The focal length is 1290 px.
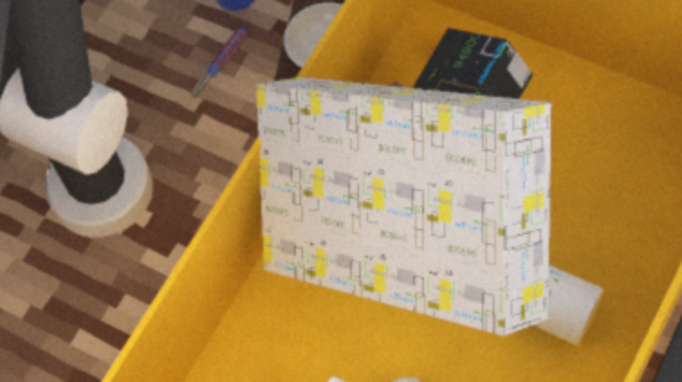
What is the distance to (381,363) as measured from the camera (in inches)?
50.25

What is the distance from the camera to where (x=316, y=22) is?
1466mm

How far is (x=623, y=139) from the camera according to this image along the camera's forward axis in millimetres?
1373

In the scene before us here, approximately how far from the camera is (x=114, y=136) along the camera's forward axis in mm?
1264

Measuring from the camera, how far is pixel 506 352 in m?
1.273

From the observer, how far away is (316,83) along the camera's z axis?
46.89 inches

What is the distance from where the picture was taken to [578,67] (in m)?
1.418
